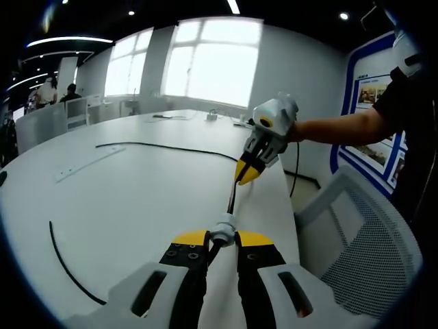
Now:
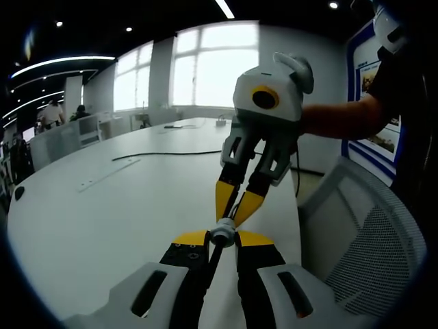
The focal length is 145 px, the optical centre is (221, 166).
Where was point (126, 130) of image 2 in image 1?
[114, 116]
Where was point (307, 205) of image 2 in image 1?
[303, 212]
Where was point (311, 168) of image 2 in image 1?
[297, 171]
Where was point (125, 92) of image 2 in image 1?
[118, 78]
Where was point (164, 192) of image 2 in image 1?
[149, 188]
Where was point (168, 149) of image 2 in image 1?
[154, 140]
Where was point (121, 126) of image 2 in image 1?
[110, 112]
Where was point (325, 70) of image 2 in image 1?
[323, 77]
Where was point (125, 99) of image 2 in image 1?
[117, 84]
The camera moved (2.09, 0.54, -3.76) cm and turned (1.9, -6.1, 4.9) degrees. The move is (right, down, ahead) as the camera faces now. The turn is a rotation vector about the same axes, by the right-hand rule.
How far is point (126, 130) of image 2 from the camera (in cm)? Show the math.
Same point in image 1: (114, 116)
Lens distortion: too large to triangulate
Depth by eye ~ 298.5 cm
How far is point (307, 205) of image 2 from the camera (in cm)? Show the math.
Same point in image 1: (303, 212)
Lens distortion: too large to triangulate
Depth by eye ~ 29.7 cm
